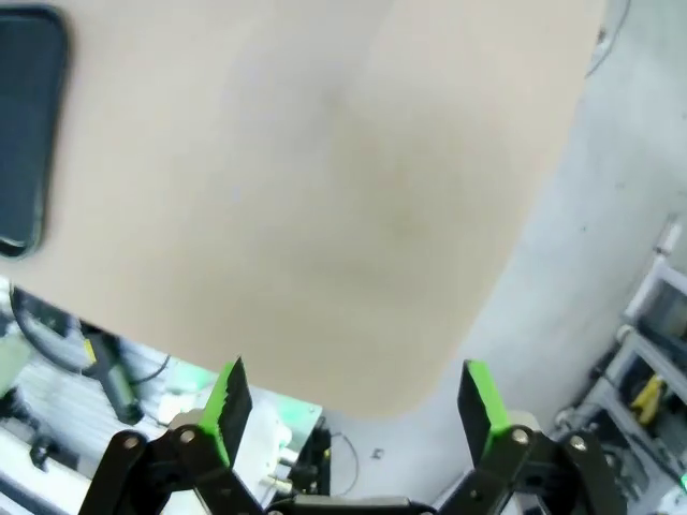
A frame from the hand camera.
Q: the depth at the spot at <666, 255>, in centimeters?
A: It's roughly 111.0 cm from the lens.
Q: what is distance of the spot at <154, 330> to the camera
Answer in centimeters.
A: About 34.4 cm.
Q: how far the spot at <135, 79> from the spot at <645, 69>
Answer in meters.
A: Somewhere around 1.486 m.
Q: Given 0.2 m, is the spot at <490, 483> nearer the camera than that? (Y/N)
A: Y.
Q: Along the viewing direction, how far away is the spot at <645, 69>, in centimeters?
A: 90.9 cm, roughly.
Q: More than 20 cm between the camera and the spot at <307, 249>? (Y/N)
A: Y.
